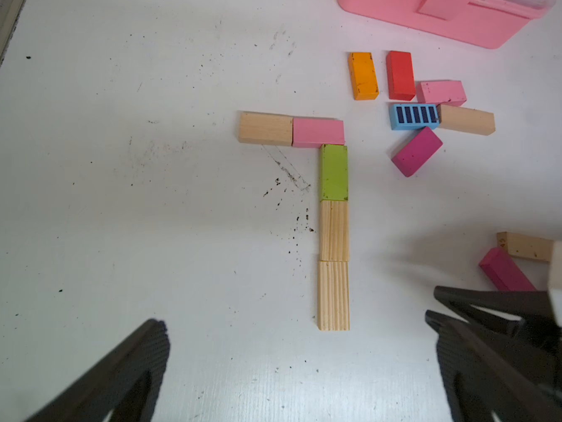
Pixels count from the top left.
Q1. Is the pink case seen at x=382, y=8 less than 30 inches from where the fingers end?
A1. yes

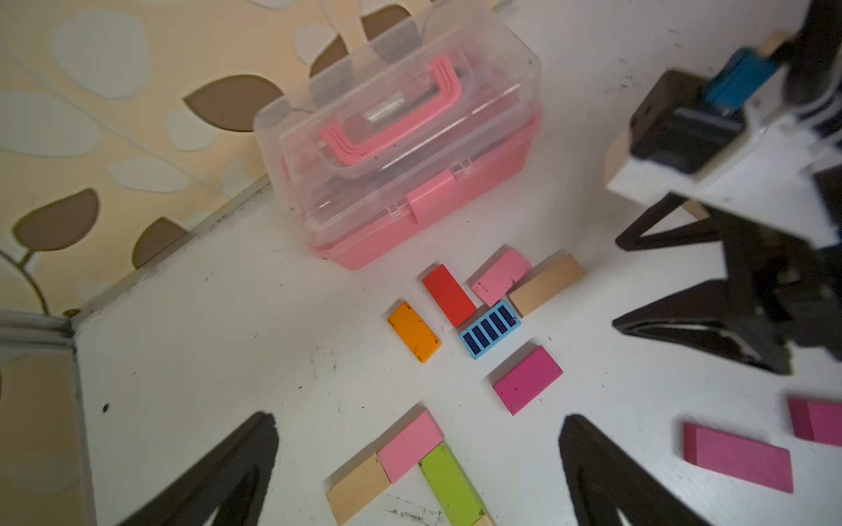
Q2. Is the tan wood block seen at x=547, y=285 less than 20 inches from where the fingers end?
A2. yes

